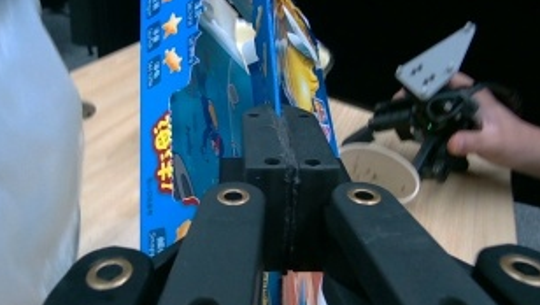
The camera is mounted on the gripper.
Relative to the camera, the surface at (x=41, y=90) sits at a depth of 11.3 centimetres.
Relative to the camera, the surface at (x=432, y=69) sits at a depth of 38.7 centimetres.
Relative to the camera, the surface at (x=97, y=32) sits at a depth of 151.7 centimetres.
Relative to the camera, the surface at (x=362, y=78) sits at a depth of 104.1 centimetres.
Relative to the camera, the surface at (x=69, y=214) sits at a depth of 14.1 centimetres.
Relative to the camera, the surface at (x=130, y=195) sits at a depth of 36.9 centimetres.
